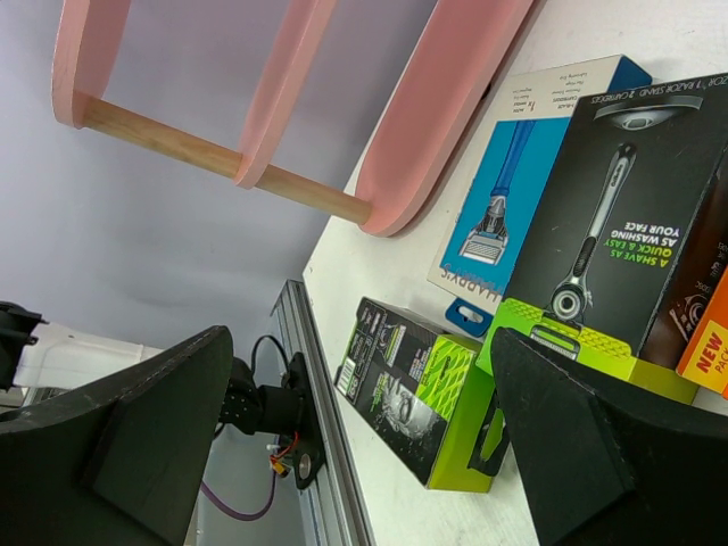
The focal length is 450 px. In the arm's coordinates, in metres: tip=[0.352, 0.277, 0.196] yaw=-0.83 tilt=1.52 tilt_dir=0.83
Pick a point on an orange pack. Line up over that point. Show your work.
Orange pack: pixel (703, 363)
Where the gripper would land: (605, 397)
Gap right in the picture ≈ 0.033 m
Gap up in the picture ≈ 0.011 m
Picture right, in the arm's axes = (cos(yaw), sin(yaw)) = (cos(-0.83), sin(-0.83)) = (0.675, -0.738)
Picture up, in the arm's axes = (-sin(yaw), cos(yaw)) = (0.738, 0.675)
Move = gap right × picture right + gap up × picture up = 0.033 × (0.675, -0.738) + 0.011 × (0.738, 0.675) = (0.030, -0.017) m
New position = tip + move = (0.352, 0.277) + (0.030, -0.017) = (0.382, 0.260) m
Length of the move = √(0.030² + (-0.017)²) = 0.034 m
Lined up to begin with (within 0.02 m)? 0.034 ≥ 0.02, so no
